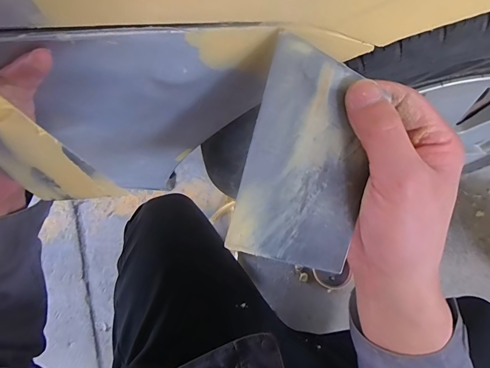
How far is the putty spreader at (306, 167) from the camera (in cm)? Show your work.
Opposite edges: (332, 58), (279, 260)
Actual span: about 12.4 cm
Span in pixels = sqrt((332 - 279)^2 + (260 - 58)^2) = 209 px
Focal length: about 350 px
Depth = focal length * actual span / span in pixels = 350 * 12.4 / 209 = 20.8 cm
